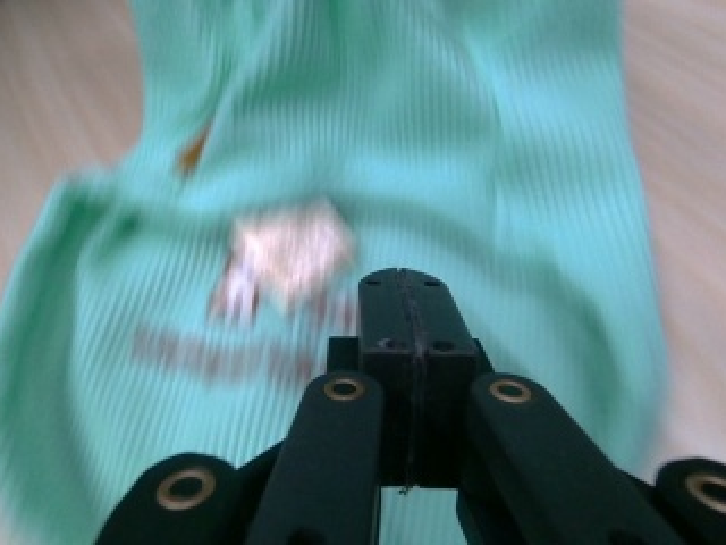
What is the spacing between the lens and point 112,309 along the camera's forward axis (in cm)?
14.8

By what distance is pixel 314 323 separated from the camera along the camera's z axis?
129mm

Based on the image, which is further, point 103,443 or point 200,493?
point 103,443

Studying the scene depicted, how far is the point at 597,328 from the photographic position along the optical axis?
5.16 inches

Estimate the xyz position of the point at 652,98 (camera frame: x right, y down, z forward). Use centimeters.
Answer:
(9.8, -5.9, 16.9)

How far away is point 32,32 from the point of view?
0.744ft

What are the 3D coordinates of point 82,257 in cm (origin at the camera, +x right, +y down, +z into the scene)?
(-9.2, -0.5, 15.9)

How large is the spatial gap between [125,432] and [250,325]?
4.3 centimetres

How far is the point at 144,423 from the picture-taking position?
0.426 ft

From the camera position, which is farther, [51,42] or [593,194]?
[51,42]

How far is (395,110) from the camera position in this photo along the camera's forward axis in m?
0.16

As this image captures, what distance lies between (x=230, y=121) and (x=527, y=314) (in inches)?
4.48

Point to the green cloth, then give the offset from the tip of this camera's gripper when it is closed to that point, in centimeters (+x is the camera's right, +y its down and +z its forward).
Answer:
(323, 171), offset (-1.9, -4.0, 4.9)

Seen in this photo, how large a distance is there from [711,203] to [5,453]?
0.21 m

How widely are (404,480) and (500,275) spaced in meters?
0.08

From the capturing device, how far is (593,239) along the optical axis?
5.57 inches

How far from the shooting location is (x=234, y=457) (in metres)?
0.11

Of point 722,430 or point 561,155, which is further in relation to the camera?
point 561,155
